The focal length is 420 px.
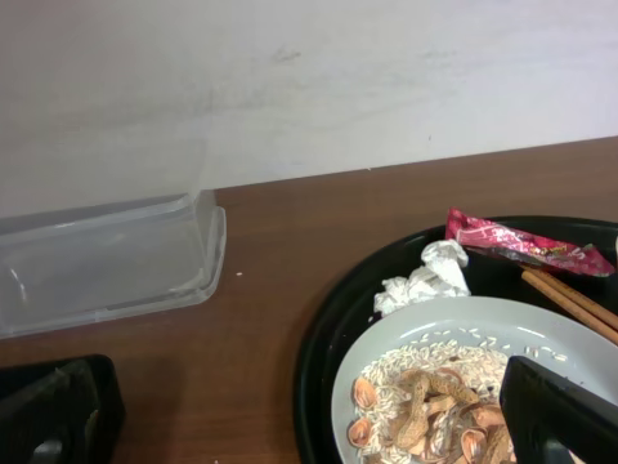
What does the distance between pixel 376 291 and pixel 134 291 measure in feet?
0.795

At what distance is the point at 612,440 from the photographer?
63 mm

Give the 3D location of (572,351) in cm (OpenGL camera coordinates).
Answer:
(17.8, -8.1, -28.3)

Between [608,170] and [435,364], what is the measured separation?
1.295ft

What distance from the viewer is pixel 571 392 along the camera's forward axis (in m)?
0.075

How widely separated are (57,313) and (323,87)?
0.414 meters

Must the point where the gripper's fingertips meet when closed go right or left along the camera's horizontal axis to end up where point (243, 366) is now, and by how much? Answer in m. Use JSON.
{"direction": "left", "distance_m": 0.048}

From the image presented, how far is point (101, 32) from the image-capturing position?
52.6 cm

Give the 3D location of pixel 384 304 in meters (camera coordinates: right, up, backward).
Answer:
(0.062, -0.060, -0.345)

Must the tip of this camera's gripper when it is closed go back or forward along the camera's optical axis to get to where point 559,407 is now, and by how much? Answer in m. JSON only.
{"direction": "back", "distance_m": 0.020}

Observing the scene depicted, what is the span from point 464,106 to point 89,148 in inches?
21.17

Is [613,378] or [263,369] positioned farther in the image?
[263,369]

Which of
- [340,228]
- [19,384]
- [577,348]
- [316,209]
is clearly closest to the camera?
[577,348]

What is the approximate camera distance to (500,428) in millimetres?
227

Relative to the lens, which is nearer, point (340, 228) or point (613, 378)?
point (613, 378)

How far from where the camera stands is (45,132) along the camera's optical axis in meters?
0.595

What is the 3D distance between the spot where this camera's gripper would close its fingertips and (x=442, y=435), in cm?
17.9

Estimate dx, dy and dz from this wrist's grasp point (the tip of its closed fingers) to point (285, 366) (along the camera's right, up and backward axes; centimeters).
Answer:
(-1.6, -6.9, -22.4)

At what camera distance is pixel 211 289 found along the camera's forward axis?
0.410m

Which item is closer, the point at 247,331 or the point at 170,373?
the point at 170,373

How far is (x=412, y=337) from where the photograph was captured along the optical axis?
0.314 meters

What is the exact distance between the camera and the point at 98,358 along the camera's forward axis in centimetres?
29.4

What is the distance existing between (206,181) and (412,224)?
0.325 metres

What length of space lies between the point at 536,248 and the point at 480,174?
20.2 cm

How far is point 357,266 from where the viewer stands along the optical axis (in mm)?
381

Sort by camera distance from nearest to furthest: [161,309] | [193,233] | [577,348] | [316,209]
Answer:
[577,348] → [161,309] → [193,233] → [316,209]

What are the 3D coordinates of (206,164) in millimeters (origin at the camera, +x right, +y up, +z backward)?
(-152, 101, -621)
